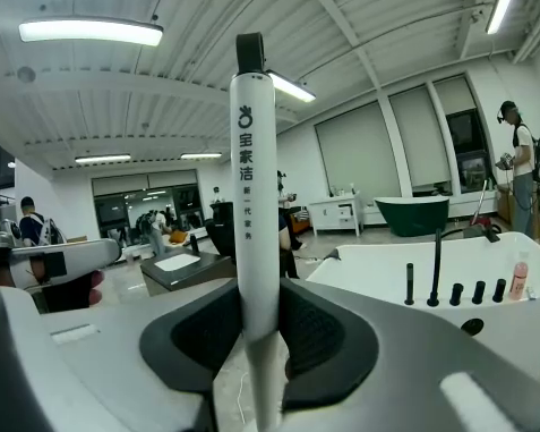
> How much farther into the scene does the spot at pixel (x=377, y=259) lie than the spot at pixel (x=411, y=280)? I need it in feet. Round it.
2 ft
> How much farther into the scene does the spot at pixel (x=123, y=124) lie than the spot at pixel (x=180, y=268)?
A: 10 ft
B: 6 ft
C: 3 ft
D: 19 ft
C
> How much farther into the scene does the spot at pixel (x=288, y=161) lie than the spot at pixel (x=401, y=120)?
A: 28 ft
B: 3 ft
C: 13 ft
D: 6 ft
D
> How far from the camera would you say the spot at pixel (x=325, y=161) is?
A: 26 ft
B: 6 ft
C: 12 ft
C
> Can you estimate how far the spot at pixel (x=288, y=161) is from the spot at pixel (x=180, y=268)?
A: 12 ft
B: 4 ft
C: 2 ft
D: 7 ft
A
